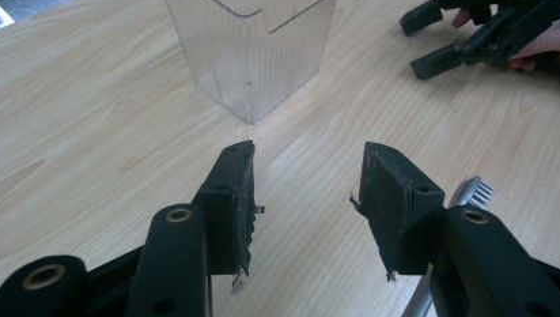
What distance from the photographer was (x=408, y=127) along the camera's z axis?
0.264m

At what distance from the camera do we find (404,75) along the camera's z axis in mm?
300

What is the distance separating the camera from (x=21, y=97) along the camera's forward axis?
0.269m

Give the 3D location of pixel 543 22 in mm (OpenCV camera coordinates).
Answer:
(214, -111, 238)

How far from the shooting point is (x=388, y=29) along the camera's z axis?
34.1cm

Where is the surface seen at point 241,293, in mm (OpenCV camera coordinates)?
(-25, 86, 188)

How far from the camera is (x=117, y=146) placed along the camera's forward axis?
244 mm

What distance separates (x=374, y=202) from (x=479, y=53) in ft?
0.782

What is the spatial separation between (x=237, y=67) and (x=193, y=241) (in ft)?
0.543

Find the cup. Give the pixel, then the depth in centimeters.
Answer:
(252, 48), 18.9 centimeters

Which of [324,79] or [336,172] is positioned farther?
[324,79]

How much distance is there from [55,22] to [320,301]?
395 millimetres

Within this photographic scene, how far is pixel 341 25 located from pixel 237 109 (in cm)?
18.1

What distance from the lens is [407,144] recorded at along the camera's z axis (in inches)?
10.00

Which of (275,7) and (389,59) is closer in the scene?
(275,7)

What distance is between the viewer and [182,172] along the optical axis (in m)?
0.233

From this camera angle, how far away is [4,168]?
23.0 cm

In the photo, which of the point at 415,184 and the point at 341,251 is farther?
the point at 341,251
